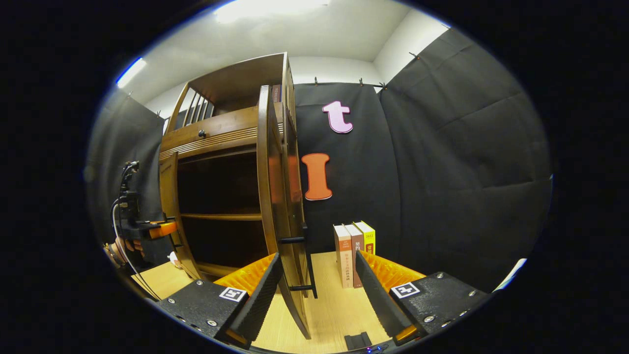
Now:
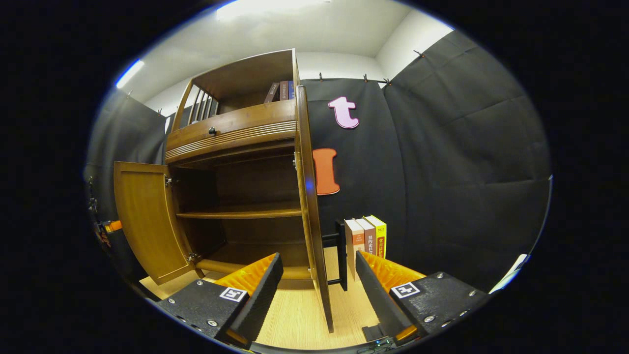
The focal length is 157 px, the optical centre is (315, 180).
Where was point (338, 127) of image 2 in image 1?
[331, 132]
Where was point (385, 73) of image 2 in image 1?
[382, 77]
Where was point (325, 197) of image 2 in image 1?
[316, 203]
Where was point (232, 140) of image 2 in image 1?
[221, 143]
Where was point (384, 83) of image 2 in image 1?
[379, 87]
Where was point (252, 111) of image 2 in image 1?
[241, 114]
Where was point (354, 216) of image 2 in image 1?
[344, 221]
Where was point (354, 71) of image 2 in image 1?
[350, 75]
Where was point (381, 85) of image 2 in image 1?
[377, 90]
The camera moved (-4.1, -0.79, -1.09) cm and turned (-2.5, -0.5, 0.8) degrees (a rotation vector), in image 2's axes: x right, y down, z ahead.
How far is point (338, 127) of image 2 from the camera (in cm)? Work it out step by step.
In image 1: (331, 132)
Lens distortion: too large to triangulate
Depth ≈ 101.6 cm
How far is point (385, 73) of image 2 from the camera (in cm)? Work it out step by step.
In image 1: (382, 77)
Lens distortion: too large to triangulate
Depth ≈ 148.5 cm
